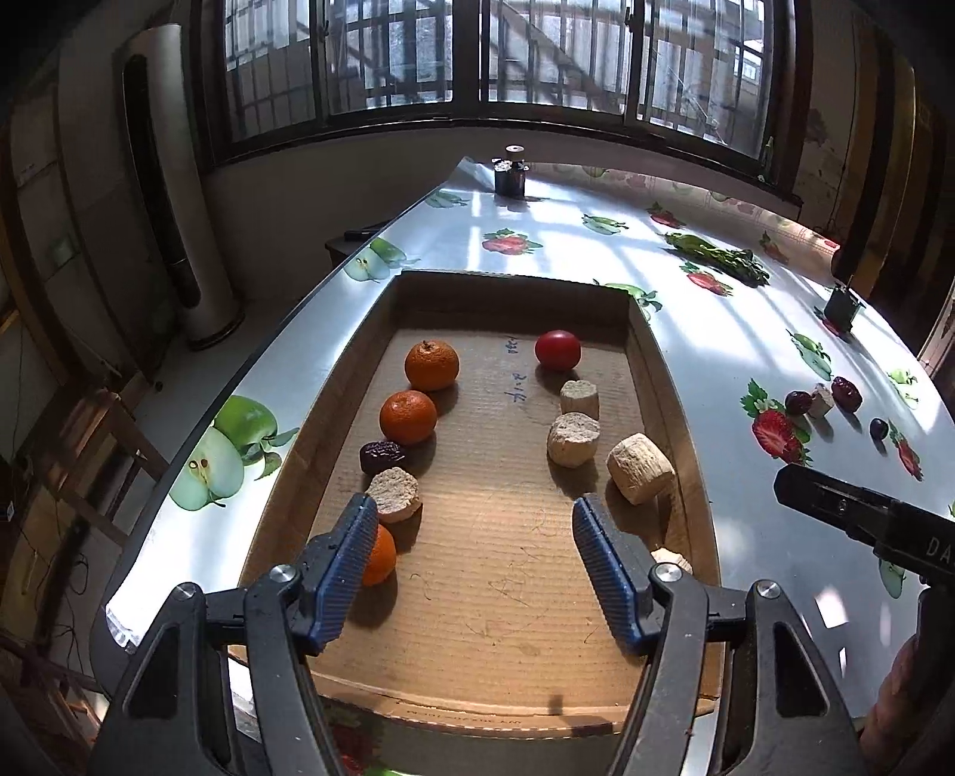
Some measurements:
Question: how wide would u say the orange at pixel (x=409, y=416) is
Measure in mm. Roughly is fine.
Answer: 32 mm

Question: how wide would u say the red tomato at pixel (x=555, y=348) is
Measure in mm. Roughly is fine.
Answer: 33 mm

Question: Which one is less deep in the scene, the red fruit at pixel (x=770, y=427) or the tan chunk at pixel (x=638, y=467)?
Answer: The tan chunk

